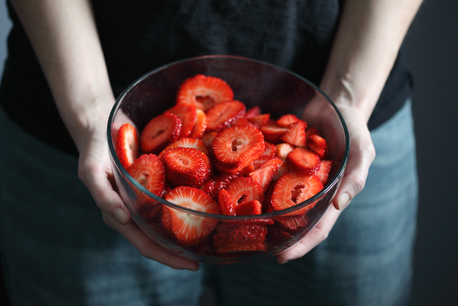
The distance of point 330,17 from the halved strawberry @ 204,91 is about 14 cm.
The distance between the camera and the halved strawberry @ 204,91 comes out to 40 cm.
The camera sees point 330,17 at a depth of 42 cm.
